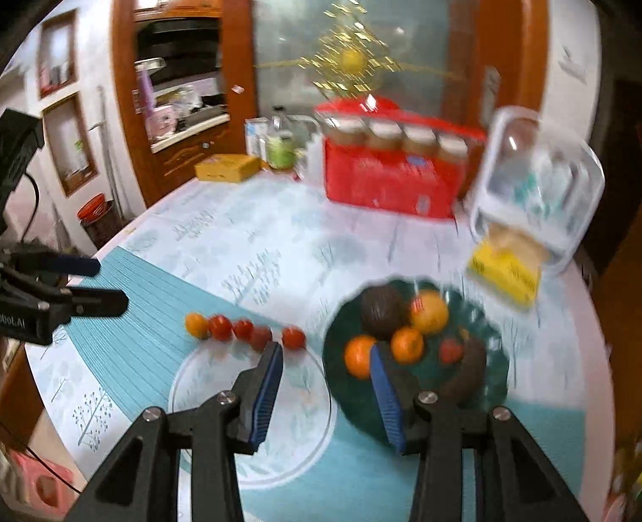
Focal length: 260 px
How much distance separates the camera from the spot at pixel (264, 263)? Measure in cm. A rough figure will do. About 41 centimetres.
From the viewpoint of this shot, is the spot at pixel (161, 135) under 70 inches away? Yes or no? yes
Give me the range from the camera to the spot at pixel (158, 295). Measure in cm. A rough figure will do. 36 centimetres or so.
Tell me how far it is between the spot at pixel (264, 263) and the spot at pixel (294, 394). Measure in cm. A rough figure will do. 22 centimetres
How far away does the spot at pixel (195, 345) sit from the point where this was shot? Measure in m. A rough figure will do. Looks like 0.30 metres.
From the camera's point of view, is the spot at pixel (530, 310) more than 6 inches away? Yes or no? yes
